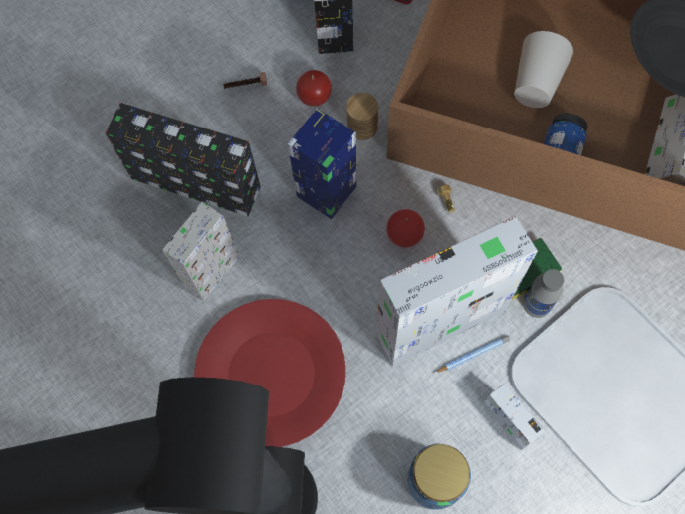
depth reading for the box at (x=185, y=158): 125 centimeters
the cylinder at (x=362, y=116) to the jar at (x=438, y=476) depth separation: 24 centimeters
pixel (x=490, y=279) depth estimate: 109 centimeters
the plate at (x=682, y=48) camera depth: 134 centimeters
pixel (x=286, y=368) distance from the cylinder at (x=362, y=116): 42 centimeters
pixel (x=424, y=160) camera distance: 137 centimeters
